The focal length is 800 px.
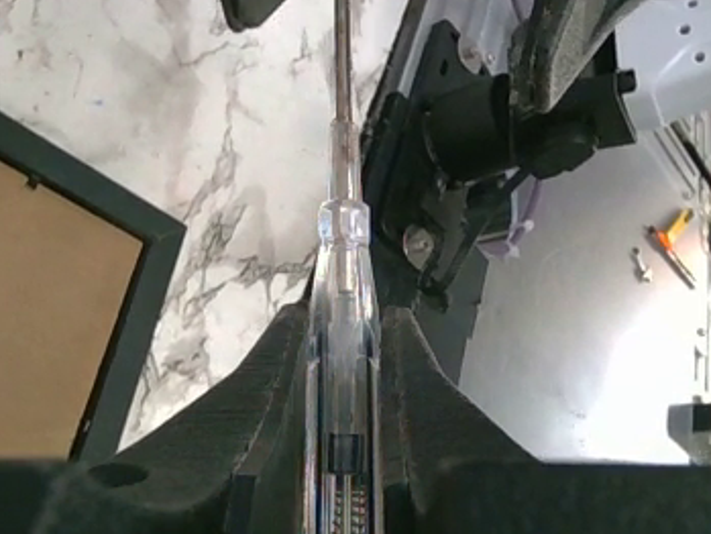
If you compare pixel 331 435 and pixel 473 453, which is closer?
pixel 473 453

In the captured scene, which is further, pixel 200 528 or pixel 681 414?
pixel 681 414

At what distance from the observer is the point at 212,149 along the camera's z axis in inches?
15.96

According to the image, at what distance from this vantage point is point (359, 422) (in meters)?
0.12

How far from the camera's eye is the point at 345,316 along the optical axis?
0.424ft

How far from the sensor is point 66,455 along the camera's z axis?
312 millimetres

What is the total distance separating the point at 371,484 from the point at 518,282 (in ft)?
1.66

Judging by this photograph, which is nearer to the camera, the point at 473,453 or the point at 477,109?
the point at 473,453

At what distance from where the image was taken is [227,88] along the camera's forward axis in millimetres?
420

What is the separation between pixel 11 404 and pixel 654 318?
0.66 metres

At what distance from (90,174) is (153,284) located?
0.05 meters

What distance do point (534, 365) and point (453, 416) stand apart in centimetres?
52.8

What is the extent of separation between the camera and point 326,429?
0.12 m

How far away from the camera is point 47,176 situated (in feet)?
1.05

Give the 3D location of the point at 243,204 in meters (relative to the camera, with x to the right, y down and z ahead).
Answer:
(-0.058, -0.032, 0.414)

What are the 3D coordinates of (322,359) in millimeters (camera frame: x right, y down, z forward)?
(-5, 14, 125)

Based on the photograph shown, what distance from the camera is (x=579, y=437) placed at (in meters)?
0.63
